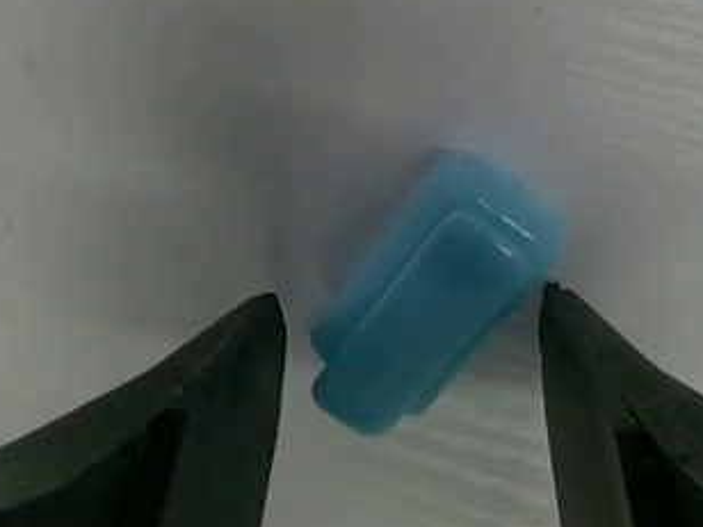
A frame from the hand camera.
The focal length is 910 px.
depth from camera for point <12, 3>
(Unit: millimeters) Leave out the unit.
141
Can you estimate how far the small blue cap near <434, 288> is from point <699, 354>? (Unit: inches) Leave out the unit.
1.8
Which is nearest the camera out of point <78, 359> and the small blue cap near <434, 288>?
small blue cap near <434, 288>
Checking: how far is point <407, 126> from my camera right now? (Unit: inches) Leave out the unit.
5.4
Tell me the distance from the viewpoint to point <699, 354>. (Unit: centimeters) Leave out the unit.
14.6
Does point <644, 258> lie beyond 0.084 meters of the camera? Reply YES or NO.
YES
